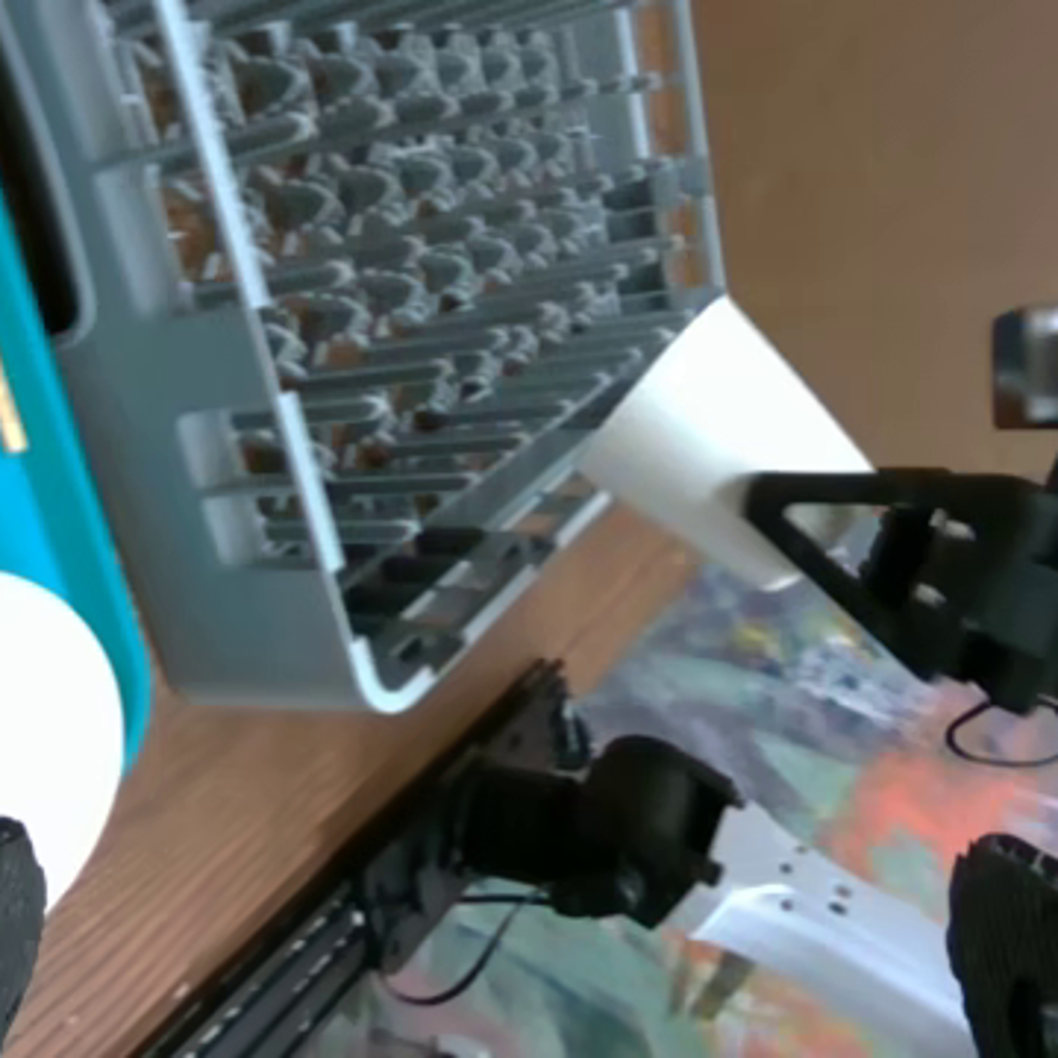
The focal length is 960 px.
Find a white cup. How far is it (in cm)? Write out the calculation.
Position in the image: (721, 421)
Edge pixels: (674, 531), (802, 382)
Size in the image = √((802 − 674)² + (531 − 382)²) = 196 px
Physical size ≈ 6.5 cm
Distance from the camera = focal length × physical size ÷ size in the image = 960 × 6.5 ÷ 196 = 31.8 cm
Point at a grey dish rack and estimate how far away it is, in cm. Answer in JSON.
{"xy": [368, 239], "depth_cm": 47.5}
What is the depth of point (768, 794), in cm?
107.4
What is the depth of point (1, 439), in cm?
33.3
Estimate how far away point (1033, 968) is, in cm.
8.1
